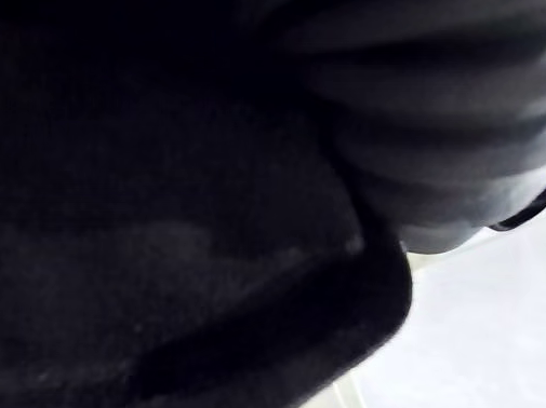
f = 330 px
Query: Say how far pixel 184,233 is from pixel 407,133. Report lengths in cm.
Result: Approx. 4.4 cm
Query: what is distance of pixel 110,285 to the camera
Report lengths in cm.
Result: Approx. 5.2 cm
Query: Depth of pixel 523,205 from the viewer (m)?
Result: Approx. 0.072 m
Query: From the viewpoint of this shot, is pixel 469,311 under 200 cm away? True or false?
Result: True
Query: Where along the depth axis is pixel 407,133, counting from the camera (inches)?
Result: Approx. 2.4 in
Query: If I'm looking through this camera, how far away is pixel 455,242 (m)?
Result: Approx. 0.081 m
